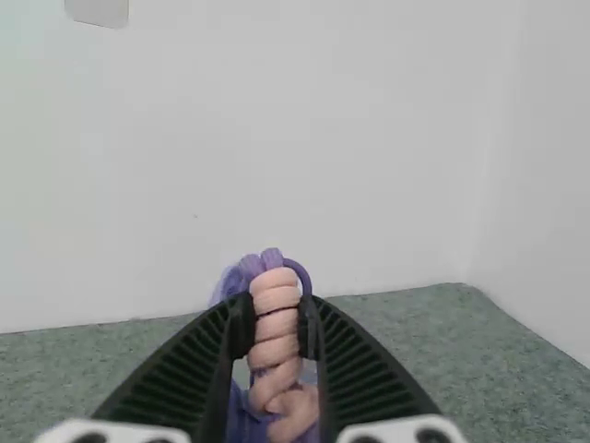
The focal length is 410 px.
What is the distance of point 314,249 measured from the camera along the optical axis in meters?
0.569

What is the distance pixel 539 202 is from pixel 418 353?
26.4 cm

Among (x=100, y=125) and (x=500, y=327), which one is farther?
(x=500, y=327)

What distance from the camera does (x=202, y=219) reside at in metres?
0.499

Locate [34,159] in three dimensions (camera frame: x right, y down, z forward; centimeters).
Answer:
(-27.2, -6.3, 42.2)

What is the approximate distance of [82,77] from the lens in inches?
16.36

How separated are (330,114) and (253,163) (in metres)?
0.114

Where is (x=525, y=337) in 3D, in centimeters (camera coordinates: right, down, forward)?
(28.6, 14.9, 53.9)

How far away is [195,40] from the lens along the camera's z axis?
441 mm

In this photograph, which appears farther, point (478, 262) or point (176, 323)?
point (478, 262)

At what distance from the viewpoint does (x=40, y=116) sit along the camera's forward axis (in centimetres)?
41.3

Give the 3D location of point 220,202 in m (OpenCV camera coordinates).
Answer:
(-0.100, -0.023, 0.501)

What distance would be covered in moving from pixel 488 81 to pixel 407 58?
139mm

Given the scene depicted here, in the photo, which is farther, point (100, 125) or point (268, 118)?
point (268, 118)

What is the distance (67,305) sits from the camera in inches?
18.72

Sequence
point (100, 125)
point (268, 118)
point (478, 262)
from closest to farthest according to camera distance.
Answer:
point (100, 125) → point (268, 118) → point (478, 262)

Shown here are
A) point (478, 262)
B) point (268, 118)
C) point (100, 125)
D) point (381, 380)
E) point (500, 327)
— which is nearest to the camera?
point (381, 380)

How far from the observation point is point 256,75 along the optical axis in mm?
472

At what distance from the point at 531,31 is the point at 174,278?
1.851ft

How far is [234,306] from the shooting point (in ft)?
0.379

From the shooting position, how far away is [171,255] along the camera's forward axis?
1.640ft

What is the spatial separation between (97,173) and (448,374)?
437mm

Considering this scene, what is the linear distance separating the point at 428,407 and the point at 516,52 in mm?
627
